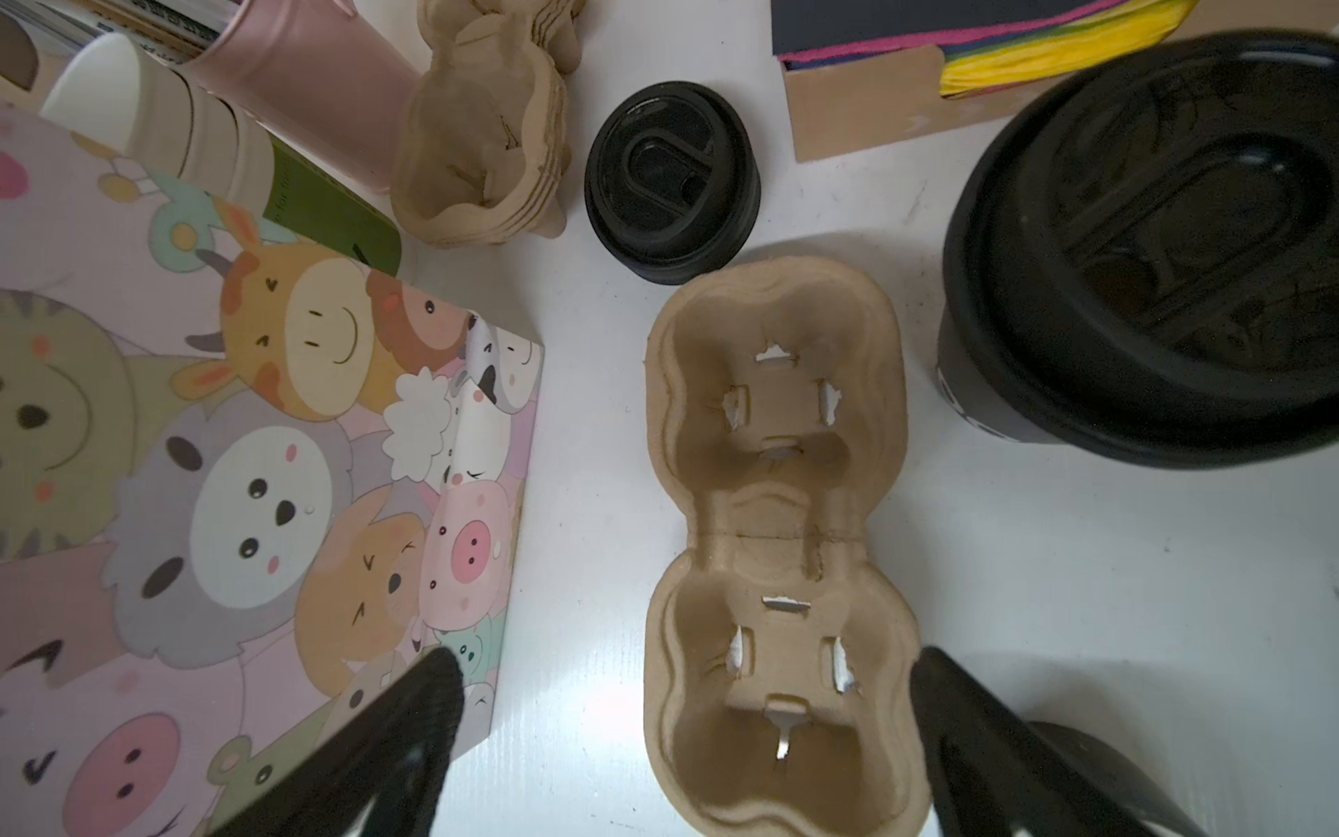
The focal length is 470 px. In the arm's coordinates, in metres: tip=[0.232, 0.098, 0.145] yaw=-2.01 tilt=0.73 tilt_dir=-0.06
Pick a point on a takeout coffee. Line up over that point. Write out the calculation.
Takeout coffee: at (1151, 290)
Where the gripper would land: (759, 593)
Offset right in the picture: about 0.096 m
Offset up in the picture: about 0.071 m
Picture right, in the arm's axes = (cos(yaw), sin(yaw)) = (cos(-2.01), sin(-2.01)) = (-0.425, -0.905)
Picture up, in the arm's axes = (-sin(yaw), cos(yaw)) = (0.905, -0.425)
Move = offset right * picture right + offset up * picture up = 0.096 * (-0.425, -0.905) + 0.071 * (0.905, -0.425) = (0.023, -0.117) m
Target = tip + move = (0.232, 0.098) + (0.023, -0.117) = (0.255, -0.019) m
Length of the move = sqrt(0.023^2 + (-0.117)^2) = 0.119 m
Lined up already (within 0.02 m)? 0.119 >= 0.02, so no
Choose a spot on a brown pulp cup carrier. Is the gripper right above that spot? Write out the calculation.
Brown pulp cup carrier: at (783, 543)
Where the gripper would land: (759, 593)
Offset right in the picture: about 0.011 m
Offset up in the picture: about 0.019 m
Picture right, in the arm's axes = (cos(yaw), sin(yaw)) = (cos(-2.01), sin(-2.01)) = (-0.425, -0.905)
Picture up, in the arm's axes = (-sin(yaw), cos(yaw)) = (0.905, -0.425)
Move = offset right * picture right + offset up * picture up = 0.011 * (-0.425, -0.905) + 0.019 * (0.905, -0.425) = (0.013, -0.018) m
Target = tip + move = (0.232, 0.098) + (0.013, -0.018) = (0.245, 0.080) m
Length of the move = sqrt(0.013^2 + (-0.018)^2) = 0.022 m
Lined up (within 0.02 m)? 0.022 >= 0.02, so no
